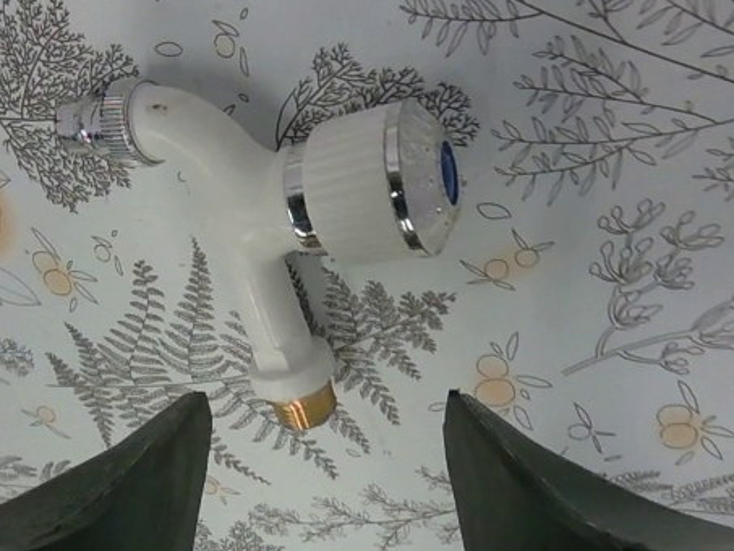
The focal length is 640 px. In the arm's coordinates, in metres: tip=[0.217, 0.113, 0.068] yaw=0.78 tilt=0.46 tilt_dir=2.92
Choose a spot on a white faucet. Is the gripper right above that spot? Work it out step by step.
White faucet: at (363, 195)
Where the gripper would land: (373, 305)
Error right in the image ≈ 0.004 m
Error up in the image ≈ 0.047 m
Image right, in the arm's axes = (cos(yaw), sin(yaw)) = (cos(0.78), sin(0.78)) = (0.711, 0.703)
Image up, in the arm's axes = (-sin(yaw), cos(yaw)) = (-0.703, 0.711)
Move = error right · image right + error up · image up = 0.004 · (0.711, 0.703) + 0.047 · (-0.703, 0.711) = (-0.030, 0.036) m
Goal = tip + move = (0.217, 0.113) + (-0.030, 0.036) = (0.187, 0.149) m
Distance to move = √((-0.030)² + 0.036²) = 0.047 m
Lined up (within 0.02 m)? 0.047 ≥ 0.02, so no
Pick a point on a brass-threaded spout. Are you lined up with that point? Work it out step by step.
Brass-threaded spout: at (307, 414)
Where the gripper would land: (373, 305)
Error right in the image ≈ -0.016 m
Error up in the image ≈ -0.028 m
Image right, in the arm's axes = (cos(yaw), sin(yaw)) = (cos(0.78), sin(0.78)) = (0.711, 0.703)
Image up, in the arm's axes = (-sin(yaw), cos(yaw)) = (-0.703, 0.711)
Move = error right · image right + error up · image up = -0.016 · (0.711, 0.703) + (-0.028) · (-0.703, 0.711) = (0.008, -0.031) m
Goal = tip + move = (0.217, 0.113) + (0.008, -0.031) = (0.225, 0.082) m
Distance to move = √(0.008² + (-0.031)²) = 0.032 m
Lined up (within 0.02 m)? 0.032 ≥ 0.02, so no
